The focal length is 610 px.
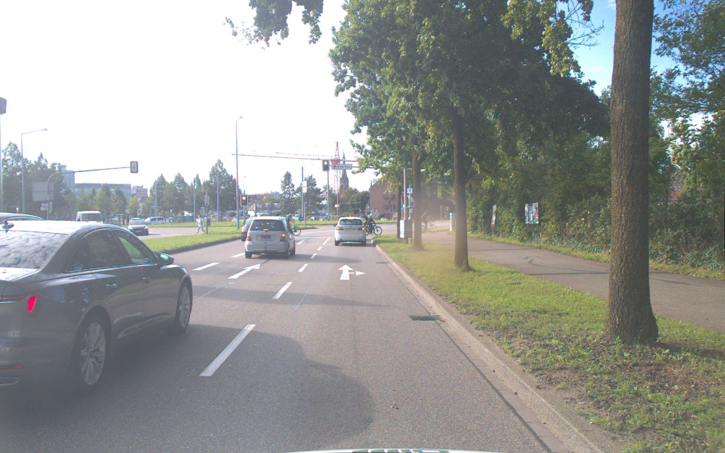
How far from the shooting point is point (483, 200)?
36.4m

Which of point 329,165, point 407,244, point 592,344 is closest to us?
point 592,344

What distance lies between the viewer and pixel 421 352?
7.22 m

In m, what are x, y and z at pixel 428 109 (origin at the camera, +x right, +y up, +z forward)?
(1.58, 2.86, 16.18)

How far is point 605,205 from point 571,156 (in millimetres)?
4646

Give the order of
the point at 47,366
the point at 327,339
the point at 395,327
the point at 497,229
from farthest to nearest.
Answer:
the point at 497,229, the point at 395,327, the point at 327,339, the point at 47,366

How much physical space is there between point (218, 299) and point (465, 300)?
482 cm

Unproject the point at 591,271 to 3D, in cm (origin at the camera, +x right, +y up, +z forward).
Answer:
(565, -119, 1545)

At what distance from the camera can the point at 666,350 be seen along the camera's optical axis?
6216 millimetres

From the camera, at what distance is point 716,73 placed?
42.3 feet

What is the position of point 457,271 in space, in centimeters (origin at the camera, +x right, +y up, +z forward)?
(231, -120, 1587)

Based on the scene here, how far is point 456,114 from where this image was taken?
53.9 feet

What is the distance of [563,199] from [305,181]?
45.5 meters

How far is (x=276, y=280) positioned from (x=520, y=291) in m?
6.34

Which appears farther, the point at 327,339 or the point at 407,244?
the point at 407,244

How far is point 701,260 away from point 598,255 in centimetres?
525

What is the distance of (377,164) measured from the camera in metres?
33.2

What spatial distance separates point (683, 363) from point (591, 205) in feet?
51.5

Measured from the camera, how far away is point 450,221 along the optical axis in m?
48.7

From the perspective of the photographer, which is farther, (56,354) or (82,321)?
(82,321)

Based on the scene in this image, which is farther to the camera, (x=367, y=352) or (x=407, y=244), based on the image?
(x=407, y=244)

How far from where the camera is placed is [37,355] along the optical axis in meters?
4.45

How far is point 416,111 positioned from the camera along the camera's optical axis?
15763mm
